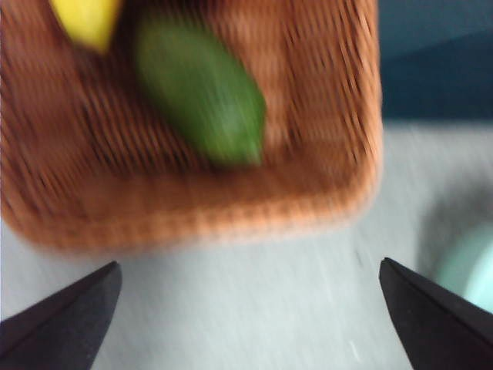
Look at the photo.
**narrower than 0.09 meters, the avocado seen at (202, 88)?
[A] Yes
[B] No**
A

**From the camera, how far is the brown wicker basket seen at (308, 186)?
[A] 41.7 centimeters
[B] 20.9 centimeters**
B

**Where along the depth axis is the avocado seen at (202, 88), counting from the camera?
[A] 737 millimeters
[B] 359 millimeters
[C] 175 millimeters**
C

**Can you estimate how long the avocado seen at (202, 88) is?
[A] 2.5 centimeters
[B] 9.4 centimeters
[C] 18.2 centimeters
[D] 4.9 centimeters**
B

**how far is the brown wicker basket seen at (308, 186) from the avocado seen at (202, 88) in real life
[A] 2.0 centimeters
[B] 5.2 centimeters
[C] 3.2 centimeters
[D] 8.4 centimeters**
D

